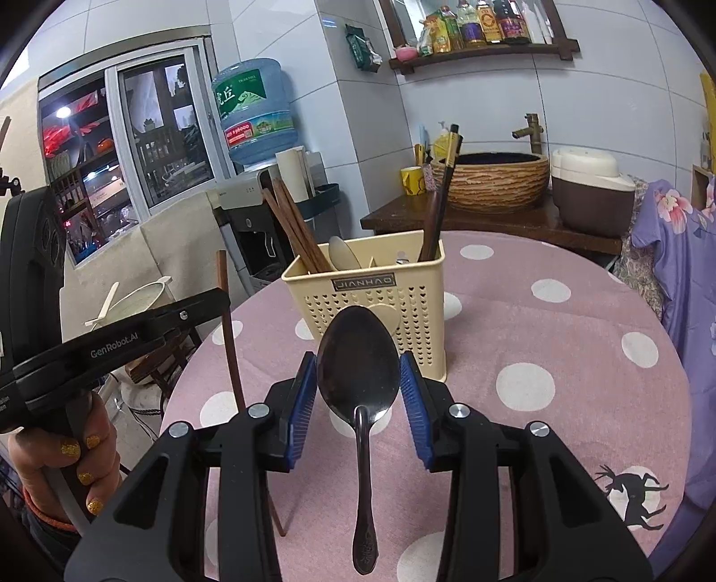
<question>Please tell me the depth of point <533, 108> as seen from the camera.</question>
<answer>687 mm</answer>
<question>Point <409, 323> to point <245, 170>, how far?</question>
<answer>902 mm</answer>
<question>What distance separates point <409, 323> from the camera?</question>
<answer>240 mm</answer>
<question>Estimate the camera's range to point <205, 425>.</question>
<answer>290 mm</answer>
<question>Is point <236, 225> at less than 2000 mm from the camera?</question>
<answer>yes</answer>
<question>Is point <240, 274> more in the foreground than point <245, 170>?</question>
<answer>no</answer>
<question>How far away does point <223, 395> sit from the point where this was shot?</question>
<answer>336 mm</answer>
